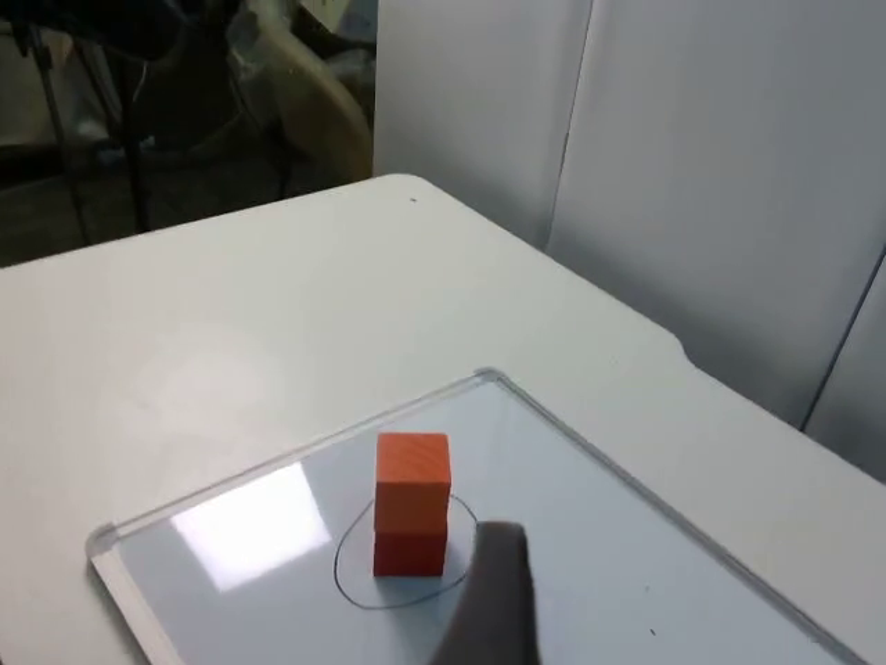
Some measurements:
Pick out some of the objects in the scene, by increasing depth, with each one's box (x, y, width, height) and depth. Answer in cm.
orange block: [374, 432, 77, 103], 54.6 cm
orange block: [374, 531, 73, 45], 58.7 cm
whiteboard: [87, 370, 774, 295], 60.7 cm

